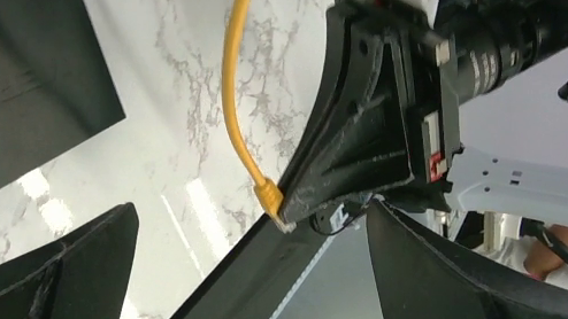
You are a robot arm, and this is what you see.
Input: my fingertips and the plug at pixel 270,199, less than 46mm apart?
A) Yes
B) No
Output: B)
